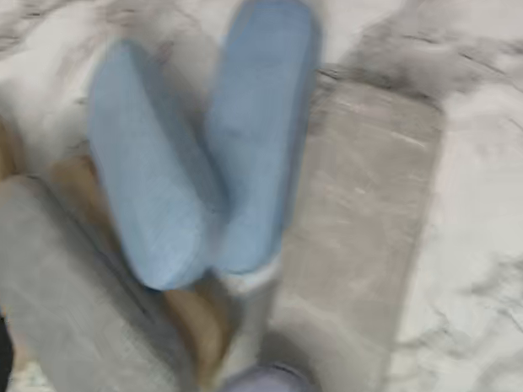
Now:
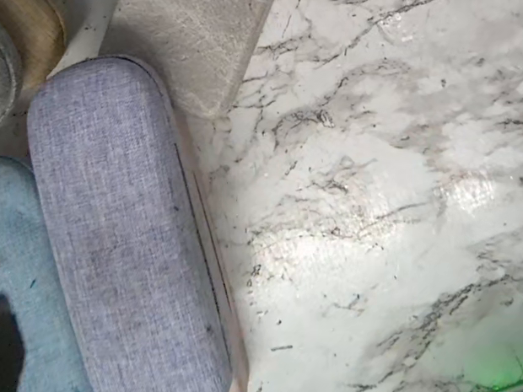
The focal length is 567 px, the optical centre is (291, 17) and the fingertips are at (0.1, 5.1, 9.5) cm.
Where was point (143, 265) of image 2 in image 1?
out of view
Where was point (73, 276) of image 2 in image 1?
out of view
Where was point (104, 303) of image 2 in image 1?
out of view
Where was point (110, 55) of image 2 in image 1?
[269, 363]
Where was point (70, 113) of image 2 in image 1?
out of view
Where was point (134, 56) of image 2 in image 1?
[289, 364]
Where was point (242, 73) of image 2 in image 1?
[385, 374]
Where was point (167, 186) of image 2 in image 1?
out of view
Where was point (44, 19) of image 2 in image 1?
[211, 326]
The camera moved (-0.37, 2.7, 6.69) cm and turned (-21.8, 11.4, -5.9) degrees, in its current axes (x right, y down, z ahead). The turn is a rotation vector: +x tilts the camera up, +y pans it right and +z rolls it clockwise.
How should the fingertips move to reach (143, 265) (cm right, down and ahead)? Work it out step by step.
Same point in image 1: out of view, so can't triangulate
Estimated depth: about 23.9 cm
Right of the camera: about -6.2 cm
Down from the camera: about 9.8 cm
Offset = (right, down, depth) - fingertips = (-6.2, 9.8, 23.9) - (0.1, 5.1, 9.5) = (-6.3, 4.7, 14.4) cm
Between the fingers? no
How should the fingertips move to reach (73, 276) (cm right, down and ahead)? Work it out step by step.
Same point in image 1: out of view, so can't triangulate
Estimated depth: about 24.4 cm
Right of the camera: about -9.4 cm
Down from the camera: about 10.4 cm
Offset = (right, down, depth) - fingertips = (-9.4, 10.4, 24.4) - (0.1, 5.1, 9.5) = (-9.5, 5.3, 14.9) cm
Between the fingers? no
